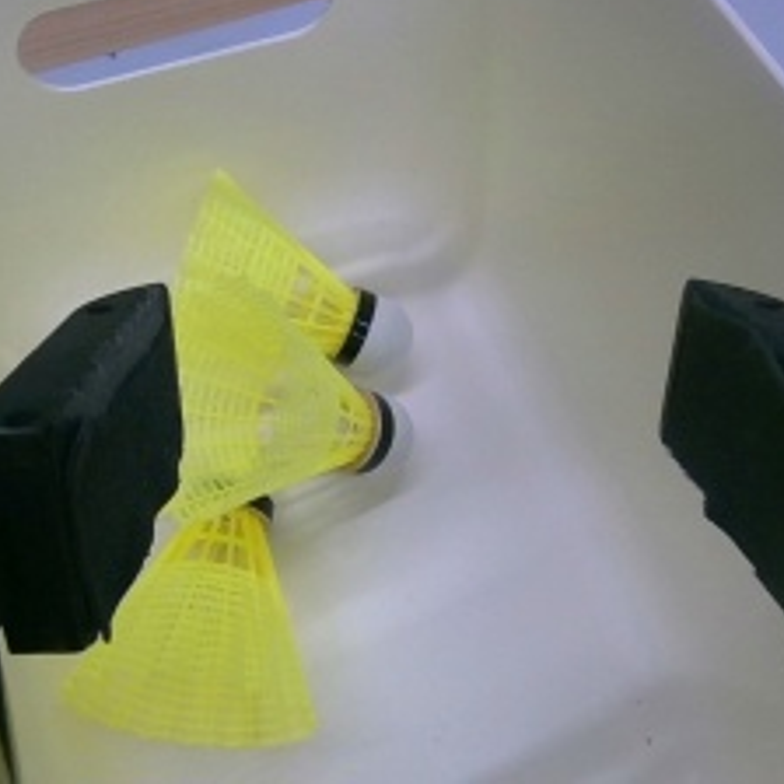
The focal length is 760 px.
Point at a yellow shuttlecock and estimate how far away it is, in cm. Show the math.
Pixel: (351, 320)
Endpoints: (198, 221), (385, 363)
Span in the image = sqrt((385 - 198)^2 + (363 - 221)^2) = 235 px
Real span ≈ 7.5 cm
Depth = focal length * real span / span in the image = 760 * 7.5 / 235 = 24.3 cm
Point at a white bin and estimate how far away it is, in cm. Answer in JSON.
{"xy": [523, 138], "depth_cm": 22.5}
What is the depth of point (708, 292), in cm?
9.8
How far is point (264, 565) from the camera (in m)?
0.209
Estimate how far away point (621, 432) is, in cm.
23.1
